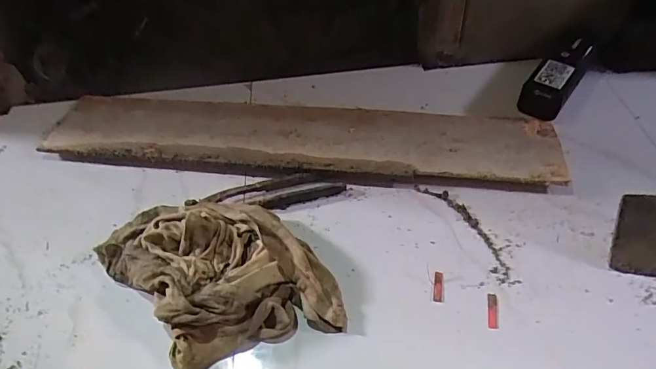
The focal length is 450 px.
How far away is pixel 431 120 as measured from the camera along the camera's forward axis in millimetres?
716

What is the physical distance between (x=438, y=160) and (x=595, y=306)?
265 mm

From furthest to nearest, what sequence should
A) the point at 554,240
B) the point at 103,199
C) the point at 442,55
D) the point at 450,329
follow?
the point at 442,55 > the point at 103,199 > the point at 554,240 > the point at 450,329

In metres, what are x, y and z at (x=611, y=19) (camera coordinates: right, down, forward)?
(0.475, -0.276, 0.749)

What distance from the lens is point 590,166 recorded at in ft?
2.051

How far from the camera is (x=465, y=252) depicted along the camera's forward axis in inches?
22.39

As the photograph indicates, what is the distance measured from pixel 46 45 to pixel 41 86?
0.280 feet

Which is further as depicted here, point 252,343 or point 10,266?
point 10,266

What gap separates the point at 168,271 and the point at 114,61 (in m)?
0.575

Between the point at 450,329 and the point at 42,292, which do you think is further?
the point at 42,292

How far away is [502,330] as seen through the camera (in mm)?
502

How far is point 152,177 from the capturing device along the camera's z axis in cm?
69.4

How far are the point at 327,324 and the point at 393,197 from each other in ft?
0.679

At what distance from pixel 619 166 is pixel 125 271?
26.87 inches

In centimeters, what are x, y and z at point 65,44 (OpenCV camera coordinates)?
(-54.0, -28.8, 91.7)

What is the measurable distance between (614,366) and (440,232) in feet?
0.759

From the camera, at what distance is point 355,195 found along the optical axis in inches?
25.22

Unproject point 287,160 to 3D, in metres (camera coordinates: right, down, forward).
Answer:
(-0.060, -0.036, 0.665)

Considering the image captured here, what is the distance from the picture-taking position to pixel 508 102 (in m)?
0.733

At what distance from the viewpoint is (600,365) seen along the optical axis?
0.466 meters

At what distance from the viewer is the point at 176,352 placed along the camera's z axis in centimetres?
49.9

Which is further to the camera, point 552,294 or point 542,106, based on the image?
point 542,106

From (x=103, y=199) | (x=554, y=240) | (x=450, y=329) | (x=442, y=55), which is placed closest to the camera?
(x=450, y=329)
